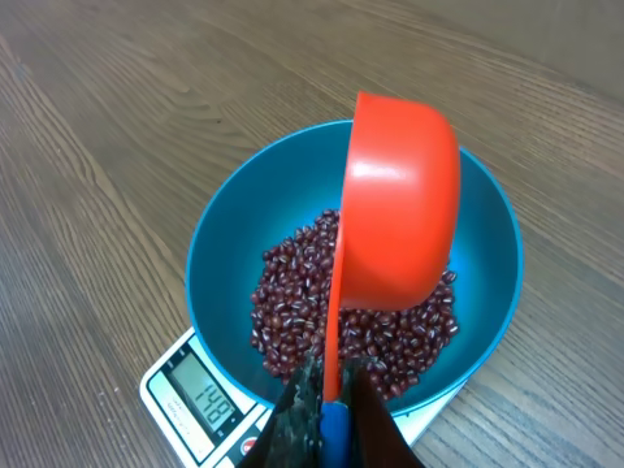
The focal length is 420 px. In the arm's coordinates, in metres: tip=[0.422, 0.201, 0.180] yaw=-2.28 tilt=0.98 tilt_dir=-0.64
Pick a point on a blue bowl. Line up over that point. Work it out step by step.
Blue bowl: at (284, 186)
Going straight down, the gripper lands at: (374, 449)
Error right in the picture: about -0.049 m
Error up in the picture: about 0.145 m
Picture right, in the arm's axes = (cos(yaw), sin(yaw)) = (cos(-2.28), sin(-2.28)) = (-0.651, -0.759)
Picture up, in the arm's axes = (-sin(yaw), cos(yaw)) = (0.759, -0.651)
Move = error right * picture right + error up * picture up = -0.049 * (-0.651, -0.759) + 0.145 * (0.759, -0.651) = (0.142, -0.057) m
Goal = tip + move = (0.422, 0.201) + (0.142, -0.057) = (0.564, 0.144) m
Length of the move = sqrt(0.142^2 + (-0.057)^2) = 0.153 m
Lined up before the move (within 0.02 m)? 0.153 >= 0.02, so no
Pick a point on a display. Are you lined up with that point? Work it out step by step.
Display: at (206, 395)
Going straight down, the gripper lands at: (374, 449)
Error right in the picture: about -0.105 m
Error up in the picture: about 0.030 m
Picture right, in the arm's axes = (cos(yaw), sin(yaw)) = (cos(-2.28), sin(-2.28)) = (-0.651, -0.759)
Picture up, in the arm's axes = (-sin(yaw), cos(yaw)) = (0.759, -0.651)
Move = error right * picture right + error up * picture up = -0.105 * (-0.651, -0.759) + 0.030 * (0.759, -0.651) = (0.091, 0.060) m
Goal = tip + move = (0.422, 0.201) + (0.091, 0.060) = (0.513, 0.261) m
Length of the move = sqrt(0.091^2 + 0.060^2) = 0.109 m
Lined up (within 0.02 m)? 0.109 >= 0.02, so no
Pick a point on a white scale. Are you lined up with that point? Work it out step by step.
White scale: at (211, 420)
Going straight down, the gripper lands at: (374, 449)
Error right in the picture: about -0.099 m
Error up in the picture: about 0.015 m
Picture right, in the arm's axes = (cos(yaw), sin(yaw)) = (cos(-2.28), sin(-2.28)) = (-0.651, -0.759)
Picture up, in the arm's axes = (-sin(yaw), cos(yaw)) = (0.759, -0.651)
Move = error right * picture right + error up * picture up = -0.099 * (-0.651, -0.759) + 0.015 * (0.759, -0.651) = (0.076, 0.065) m
Goal = tip + move = (0.422, 0.201) + (0.076, 0.065) = (0.498, 0.266) m
Length of the move = sqrt(0.076^2 + 0.065^2) = 0.100 m
Lined up (within 0.02 m)? 0.100 >= 0.02, so no
